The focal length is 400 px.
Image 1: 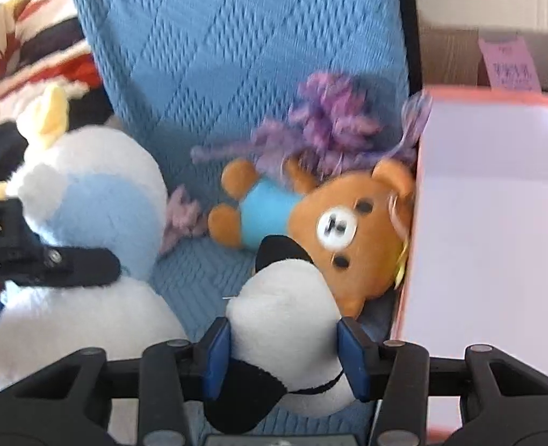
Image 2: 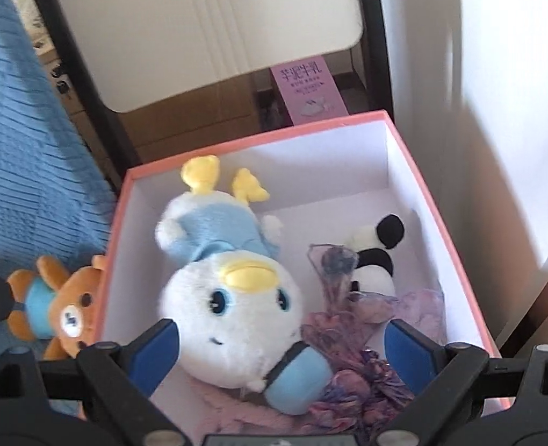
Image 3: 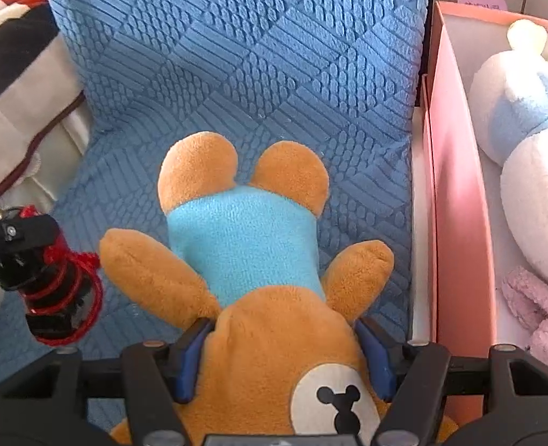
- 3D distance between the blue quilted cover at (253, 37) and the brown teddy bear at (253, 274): 258 mm
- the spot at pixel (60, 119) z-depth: 399 mm
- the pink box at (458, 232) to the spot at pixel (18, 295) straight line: 371 mm
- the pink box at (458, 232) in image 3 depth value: 209 mm
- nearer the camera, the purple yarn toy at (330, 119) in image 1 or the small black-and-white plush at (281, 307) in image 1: The small black-and-white plush
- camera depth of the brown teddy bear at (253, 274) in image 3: 137 mm
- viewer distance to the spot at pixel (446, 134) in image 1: 386 mm
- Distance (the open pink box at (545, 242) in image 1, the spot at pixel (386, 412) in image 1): 368 mm
